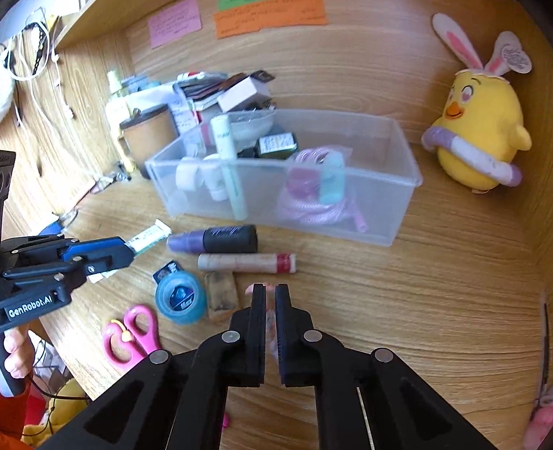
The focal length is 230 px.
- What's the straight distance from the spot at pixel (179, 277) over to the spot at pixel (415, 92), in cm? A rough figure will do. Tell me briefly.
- The distance from the spot at pixel (179, 277) to the spot at pixel (415, 92) is 43 cm.
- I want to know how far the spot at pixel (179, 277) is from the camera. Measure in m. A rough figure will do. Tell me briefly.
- Looking through the camera, the spot at pixel (179, 277) is about 0.16 m away.
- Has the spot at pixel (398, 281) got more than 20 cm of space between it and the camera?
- no
